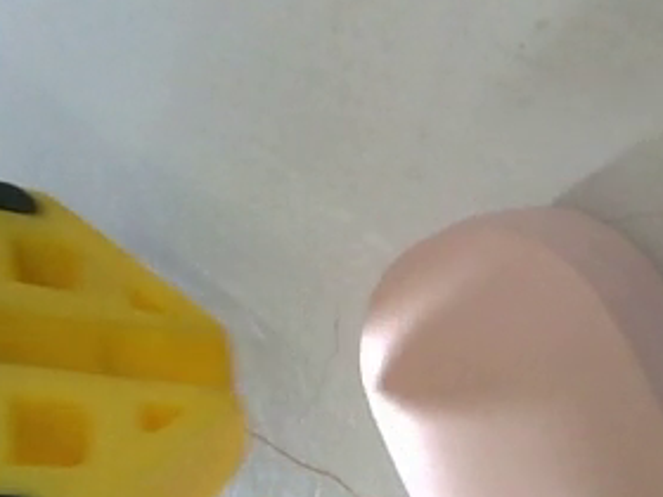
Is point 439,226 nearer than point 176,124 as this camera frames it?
Yes

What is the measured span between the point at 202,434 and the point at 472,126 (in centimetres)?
5.9

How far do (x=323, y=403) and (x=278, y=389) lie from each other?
0.42 inches

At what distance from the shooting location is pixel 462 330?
0.116 meters

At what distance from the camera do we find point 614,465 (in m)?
0.105

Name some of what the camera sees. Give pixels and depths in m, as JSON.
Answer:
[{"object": "pink oval charging case", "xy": [564, 431], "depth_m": 0.108}]

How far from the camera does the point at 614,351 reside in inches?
4.11

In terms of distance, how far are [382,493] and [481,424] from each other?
0.054 meters

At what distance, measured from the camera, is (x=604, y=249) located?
0.381ft

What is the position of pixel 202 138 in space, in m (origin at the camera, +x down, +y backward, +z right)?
(-0.020, -0.172, -0.023)

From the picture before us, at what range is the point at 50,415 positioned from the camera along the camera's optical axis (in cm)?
11.5

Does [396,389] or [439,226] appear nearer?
[396,389]

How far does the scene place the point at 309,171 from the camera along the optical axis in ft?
0.519

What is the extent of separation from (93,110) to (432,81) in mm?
80

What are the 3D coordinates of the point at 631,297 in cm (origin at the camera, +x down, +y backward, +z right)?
(0.6, -10.9, 3.6)

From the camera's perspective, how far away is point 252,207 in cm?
16.8

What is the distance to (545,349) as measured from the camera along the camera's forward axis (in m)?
0.109
